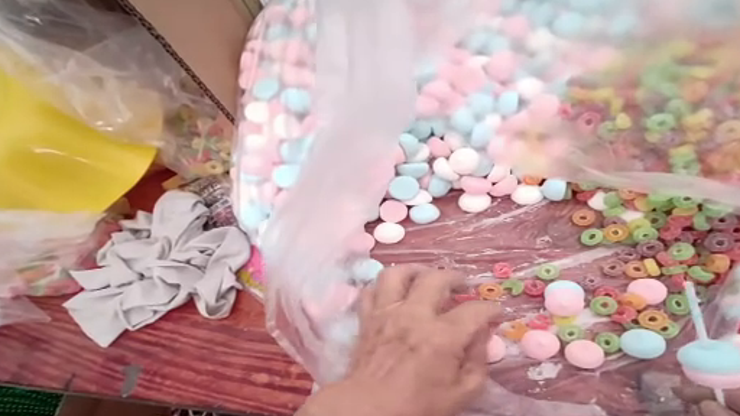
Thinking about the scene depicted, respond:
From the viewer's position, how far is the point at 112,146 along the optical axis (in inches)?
16.51

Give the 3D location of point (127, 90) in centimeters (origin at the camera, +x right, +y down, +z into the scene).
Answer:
(-19.9, -12.4, 42.0)

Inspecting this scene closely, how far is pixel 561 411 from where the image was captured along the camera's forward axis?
0.813 feet

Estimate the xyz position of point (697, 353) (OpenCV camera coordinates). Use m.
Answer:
(0.161, 0.094, 0.198)

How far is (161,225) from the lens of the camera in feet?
1.408

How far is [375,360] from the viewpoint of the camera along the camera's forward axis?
0.759 feet

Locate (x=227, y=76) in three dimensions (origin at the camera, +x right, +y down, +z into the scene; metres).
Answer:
(-0.116, -0.140, 0.419)

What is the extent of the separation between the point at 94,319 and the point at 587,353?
410 mm

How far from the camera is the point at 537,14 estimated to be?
407 millimetres

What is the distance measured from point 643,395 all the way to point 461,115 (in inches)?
11.73

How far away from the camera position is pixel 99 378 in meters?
0.381

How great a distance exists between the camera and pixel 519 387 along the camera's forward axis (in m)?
0.280

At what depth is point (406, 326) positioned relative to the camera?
0.766 ft

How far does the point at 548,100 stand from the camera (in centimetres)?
36.1

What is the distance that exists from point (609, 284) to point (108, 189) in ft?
1.433

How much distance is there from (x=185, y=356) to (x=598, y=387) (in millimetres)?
320
